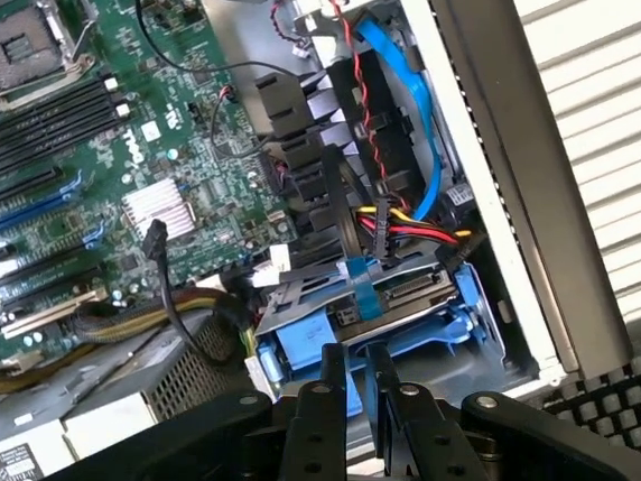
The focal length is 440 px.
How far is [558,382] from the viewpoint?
0.20m

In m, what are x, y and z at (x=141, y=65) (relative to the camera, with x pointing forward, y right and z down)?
(0.339, -0.139, -0.136)

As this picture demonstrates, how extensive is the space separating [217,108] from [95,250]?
15.3cm

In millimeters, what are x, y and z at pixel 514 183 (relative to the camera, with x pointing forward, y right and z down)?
(195, 86, -25)

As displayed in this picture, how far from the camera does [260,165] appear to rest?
344 millimetres

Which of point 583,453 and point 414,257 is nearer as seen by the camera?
point 583,453

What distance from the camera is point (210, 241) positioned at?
358 millimetres

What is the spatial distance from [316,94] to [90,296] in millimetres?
238

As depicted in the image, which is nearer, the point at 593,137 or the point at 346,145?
the point at 346,145

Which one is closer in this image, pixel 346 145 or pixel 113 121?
pixel 346 145

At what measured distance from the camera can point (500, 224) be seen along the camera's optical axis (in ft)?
0.65

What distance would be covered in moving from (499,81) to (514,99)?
0.034 ft

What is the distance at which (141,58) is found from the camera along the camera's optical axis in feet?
1.11

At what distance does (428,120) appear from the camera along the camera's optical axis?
0.20 m

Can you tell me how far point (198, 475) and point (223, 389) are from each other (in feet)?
0.76

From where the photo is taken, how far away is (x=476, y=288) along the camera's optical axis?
8.55 inches

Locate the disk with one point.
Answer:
(383, 298)

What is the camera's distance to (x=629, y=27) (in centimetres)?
35.0
